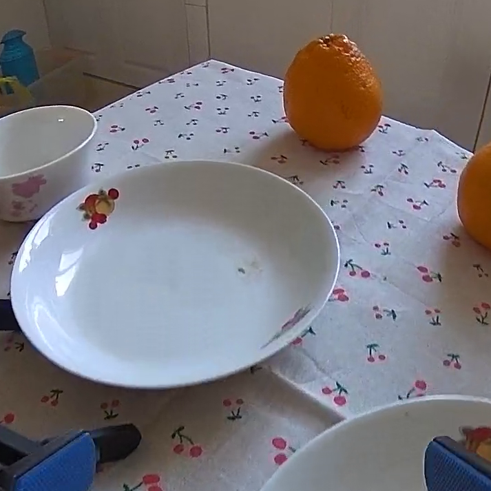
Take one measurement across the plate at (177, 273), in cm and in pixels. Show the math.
True size ≈ 17.6 cm
Opposite edges: (12, 300), (338, 248)
Size in pixels = √((338 − 12)² + (300 − 248)²) = 330 px
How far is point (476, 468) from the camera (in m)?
0.103
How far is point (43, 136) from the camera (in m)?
0.361
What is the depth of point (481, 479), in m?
0.098
